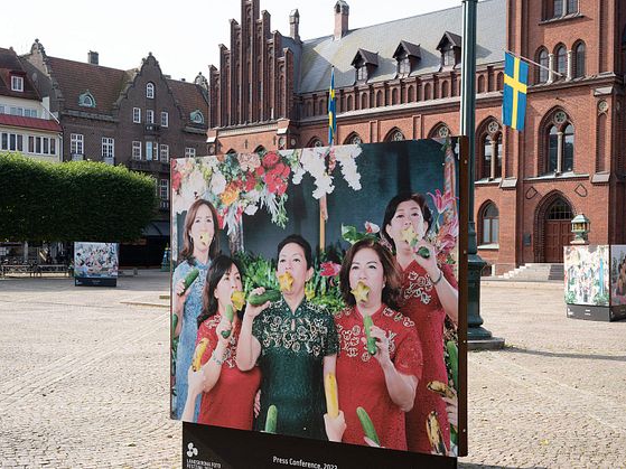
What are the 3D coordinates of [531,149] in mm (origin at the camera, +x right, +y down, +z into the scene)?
(11731, -4574, 40748)

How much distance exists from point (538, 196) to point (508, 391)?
32.5 m

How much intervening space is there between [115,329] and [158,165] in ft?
169

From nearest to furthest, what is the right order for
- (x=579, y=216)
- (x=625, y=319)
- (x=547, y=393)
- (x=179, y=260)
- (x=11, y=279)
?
(x=179, y=260), (x=547, y=393), (x=625, y=319), (x=579, y=216), (x=11, y=279)

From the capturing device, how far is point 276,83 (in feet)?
169

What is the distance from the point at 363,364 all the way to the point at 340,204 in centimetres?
105

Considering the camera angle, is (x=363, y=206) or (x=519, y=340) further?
(x=519, y=340)

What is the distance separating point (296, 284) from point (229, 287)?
0.57 metres

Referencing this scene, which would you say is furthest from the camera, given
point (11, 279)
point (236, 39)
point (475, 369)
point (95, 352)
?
point (236, 39)

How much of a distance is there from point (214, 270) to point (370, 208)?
4.37 feet

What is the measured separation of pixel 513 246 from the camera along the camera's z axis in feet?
134

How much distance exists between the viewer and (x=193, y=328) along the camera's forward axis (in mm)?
5681

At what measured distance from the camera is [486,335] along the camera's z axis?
13.6m

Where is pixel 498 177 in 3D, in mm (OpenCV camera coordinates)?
(10518, -3232, 42986)

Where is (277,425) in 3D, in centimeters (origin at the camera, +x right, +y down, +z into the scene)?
(-25, 131, 527)

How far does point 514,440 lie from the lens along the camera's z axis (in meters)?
7.14

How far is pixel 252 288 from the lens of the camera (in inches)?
211

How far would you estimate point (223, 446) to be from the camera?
560 centimetres

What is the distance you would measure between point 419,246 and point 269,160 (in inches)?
53.5

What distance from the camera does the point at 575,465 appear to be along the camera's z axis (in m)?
6.36

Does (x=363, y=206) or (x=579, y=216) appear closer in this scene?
(x=363, y=206)

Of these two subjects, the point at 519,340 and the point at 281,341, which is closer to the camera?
the point at 281,341

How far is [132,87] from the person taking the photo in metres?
66.8
